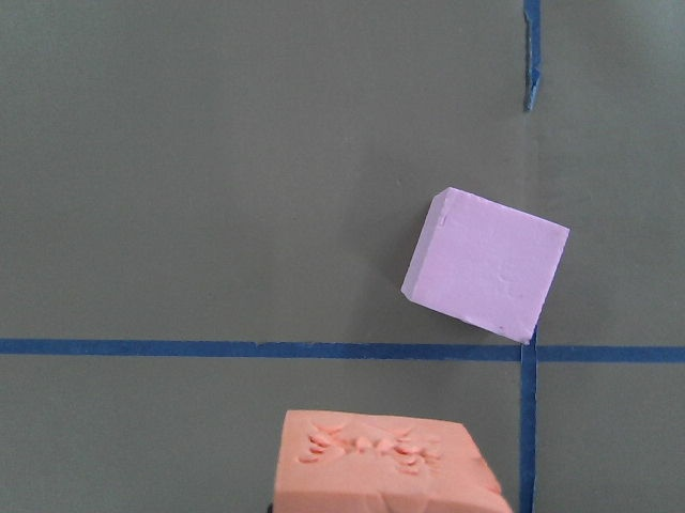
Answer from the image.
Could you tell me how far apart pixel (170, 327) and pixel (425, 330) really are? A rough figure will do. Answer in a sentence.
Pixel (170, 327) and pixel (425, 330) are 6 inches apart.
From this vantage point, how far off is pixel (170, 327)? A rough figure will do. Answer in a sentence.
The depth at pixel (170, 327) is 12 inches.
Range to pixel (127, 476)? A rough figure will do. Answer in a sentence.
The distance between the camera and pixel (127, 476) comes out to 12 inches.
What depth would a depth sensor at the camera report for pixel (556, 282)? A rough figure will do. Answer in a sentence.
The camera is separated from pixel (556, 282) by 12 inches.
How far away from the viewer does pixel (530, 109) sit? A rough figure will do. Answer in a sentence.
In camera coordinates, pixel (530, 109) has a depth of 12 inches.
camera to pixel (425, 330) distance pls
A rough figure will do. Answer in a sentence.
In camera coordinates, pixel (425, 330) has a depth of 12 inches.
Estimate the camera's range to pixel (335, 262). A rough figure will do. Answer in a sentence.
Pixel (335, 262) lies at roughly 12 inches from the camera.
